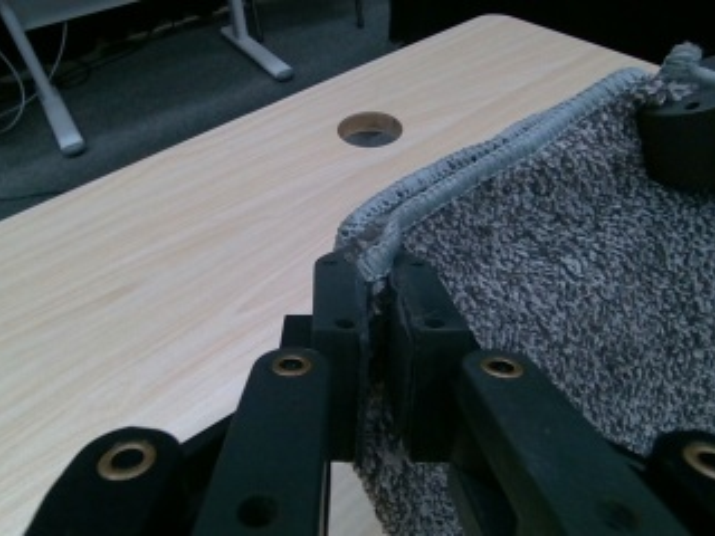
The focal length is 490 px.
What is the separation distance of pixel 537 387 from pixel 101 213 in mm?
321

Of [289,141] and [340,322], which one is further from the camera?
[289,141]

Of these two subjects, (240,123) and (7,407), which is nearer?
(7,407)

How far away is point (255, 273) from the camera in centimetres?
27.7

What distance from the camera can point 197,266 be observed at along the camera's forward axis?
0.281 m

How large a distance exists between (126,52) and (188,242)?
2.009 metres

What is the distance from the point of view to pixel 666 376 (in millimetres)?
119

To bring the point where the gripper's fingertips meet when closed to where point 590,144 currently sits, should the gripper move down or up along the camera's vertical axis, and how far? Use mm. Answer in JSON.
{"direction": "up", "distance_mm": 35}

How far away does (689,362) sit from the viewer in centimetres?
12.0

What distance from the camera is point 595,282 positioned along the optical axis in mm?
111

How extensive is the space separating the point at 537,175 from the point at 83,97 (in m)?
1.964

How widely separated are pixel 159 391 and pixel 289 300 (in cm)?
8.0

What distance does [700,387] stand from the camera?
0.122 m

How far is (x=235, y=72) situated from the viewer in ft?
5.815

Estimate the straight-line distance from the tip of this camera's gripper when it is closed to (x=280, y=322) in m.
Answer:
0.148

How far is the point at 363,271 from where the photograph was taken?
0.095 m

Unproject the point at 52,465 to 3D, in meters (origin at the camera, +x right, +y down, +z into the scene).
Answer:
(-0.134, 0.087, 0.203)

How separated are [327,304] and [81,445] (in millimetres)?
189

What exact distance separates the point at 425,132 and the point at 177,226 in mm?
194

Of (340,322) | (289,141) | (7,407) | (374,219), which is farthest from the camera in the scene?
(289,141)

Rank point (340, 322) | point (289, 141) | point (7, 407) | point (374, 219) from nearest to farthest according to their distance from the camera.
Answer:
point (340, 322) → point (374, 219) → point (7, 407) → point (289, 141)

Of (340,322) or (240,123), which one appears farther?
(240,123)

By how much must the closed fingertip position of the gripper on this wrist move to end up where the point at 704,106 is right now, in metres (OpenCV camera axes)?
(0.076, -0.044, 0.001)

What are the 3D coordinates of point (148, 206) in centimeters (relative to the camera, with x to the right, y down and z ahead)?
(-14.1, -4.1, 31.9)

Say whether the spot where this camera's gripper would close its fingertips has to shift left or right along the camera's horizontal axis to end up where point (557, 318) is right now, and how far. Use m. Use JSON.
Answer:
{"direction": "right", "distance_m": 0.041}

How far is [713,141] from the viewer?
0.117 m

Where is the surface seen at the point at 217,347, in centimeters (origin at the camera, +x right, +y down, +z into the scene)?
(-7.1, 4.0, 24.4)
